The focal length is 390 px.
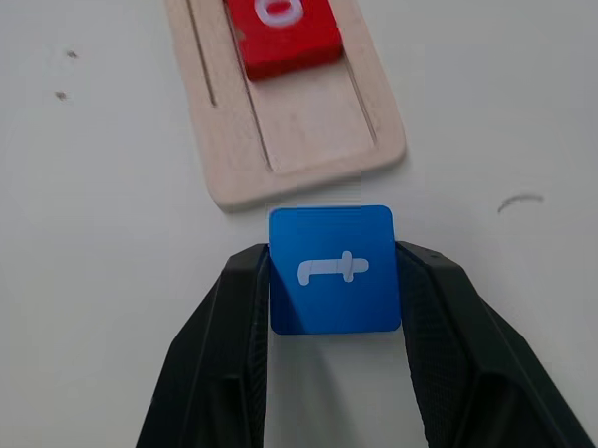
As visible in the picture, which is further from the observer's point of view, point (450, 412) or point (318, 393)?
point (318, 393)

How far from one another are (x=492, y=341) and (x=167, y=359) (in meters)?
0.05

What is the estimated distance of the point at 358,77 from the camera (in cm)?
13.5

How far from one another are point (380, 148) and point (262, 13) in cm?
5.9

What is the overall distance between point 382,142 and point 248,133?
0.04m

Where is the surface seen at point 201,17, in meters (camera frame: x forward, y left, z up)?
(0.134, 0.034, 0.072)

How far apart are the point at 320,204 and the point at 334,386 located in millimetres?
55

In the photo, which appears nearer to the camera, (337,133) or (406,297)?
(406,297)

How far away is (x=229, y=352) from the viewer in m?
0.06

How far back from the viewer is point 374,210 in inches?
3.84

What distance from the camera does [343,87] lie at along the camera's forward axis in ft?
0.44

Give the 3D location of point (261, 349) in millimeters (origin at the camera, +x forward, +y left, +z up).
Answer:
(75, 7, -24)

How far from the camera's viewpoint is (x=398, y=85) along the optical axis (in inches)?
5.49

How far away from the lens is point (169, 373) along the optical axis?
6.2 cm

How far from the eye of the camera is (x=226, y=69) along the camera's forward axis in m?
0.13

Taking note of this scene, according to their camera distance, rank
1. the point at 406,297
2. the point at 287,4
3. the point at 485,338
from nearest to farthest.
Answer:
the point at 485,338
the point at 406,297
the point at 287,4

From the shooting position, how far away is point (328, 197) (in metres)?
0.13

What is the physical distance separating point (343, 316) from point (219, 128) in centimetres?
7.4

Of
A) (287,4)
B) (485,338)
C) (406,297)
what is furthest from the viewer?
(287,4)

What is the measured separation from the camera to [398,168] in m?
0.13

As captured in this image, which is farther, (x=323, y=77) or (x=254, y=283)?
(x=323, y=77)

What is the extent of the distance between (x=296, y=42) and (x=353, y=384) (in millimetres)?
107

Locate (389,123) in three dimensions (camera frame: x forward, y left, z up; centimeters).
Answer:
(13.3, -3.0, 3.4)
